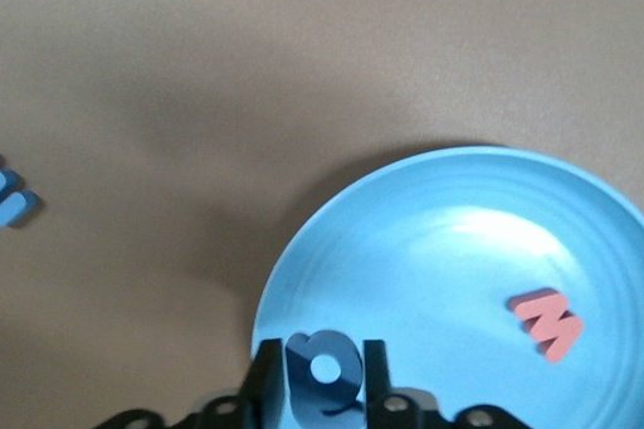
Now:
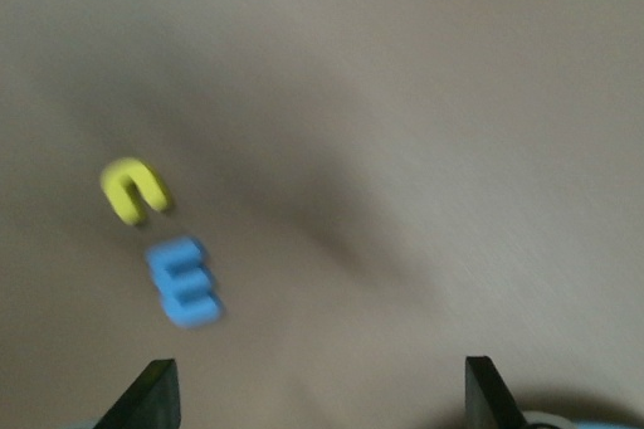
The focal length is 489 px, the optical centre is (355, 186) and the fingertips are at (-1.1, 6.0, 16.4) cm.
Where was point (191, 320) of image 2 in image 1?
[7, 216]
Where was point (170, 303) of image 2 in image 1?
out of view
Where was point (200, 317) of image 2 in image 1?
[14, 212]
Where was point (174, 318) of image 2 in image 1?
out of view
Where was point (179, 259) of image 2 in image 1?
out of view
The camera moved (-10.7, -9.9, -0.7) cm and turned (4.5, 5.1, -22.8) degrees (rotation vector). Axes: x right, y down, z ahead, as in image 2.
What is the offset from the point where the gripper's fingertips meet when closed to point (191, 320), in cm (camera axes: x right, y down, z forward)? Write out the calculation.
Match in image 1: (7, 216)
Lens distortion: small
Corrected for the turn = (7, 216) rotated by (-4.5, -5.1, 22.8) degrees = (-52, 101)
Shift in x = -52 - 191 = -243 px
Pixels from centre = -52 - 355 = -407 px
Depth = (focal length * move right - pixels from centre * move ahead) / shift = (489 * (-10.7) - (-407) * (-0.7)) / (-243) = (-5232.3 - 284.9) / (-243) = -5517.2 / (-243) = 22.7 cm
Right of the camera = (x - centre x) * depth / focal length = (191 - 355) * 22.7 / 489 = -7.6 cm
Down from the camera = (y - centre y) * depth / focal length = (320 - 186) * 22.7 / 489 = 6.2 cm
From the fingertips = (right, down, depth) - fingertips = (-7.6, 6.2, 22.7) - (-1.1, 6.0, 16.4) = (-6.5, 0.2, 6.3) cm
Is that point where the fingertips would close? no
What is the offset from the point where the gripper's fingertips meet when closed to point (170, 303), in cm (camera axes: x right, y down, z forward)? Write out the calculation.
Match in image 1: out of view, so can't triangulate
Depth by eye ≈ 22.3 cm
Right of the camera = (x - centre x) * depth / focal length = (170 - 355) * 22.3 / 489 = -8.4 cm
Down from the camera = (y - centre y) * depth / focal length = (303 - 186) * 22.3 / 489 = 5.3 cm
From the fingertips = (right, down, depth) - fingertips = (-8.4, 5.3, 22.3) - (-1.1, 6.0, 16.4) = (-7.3, -0.7, 5.9) cm
Is that point where the fingertips would close? no
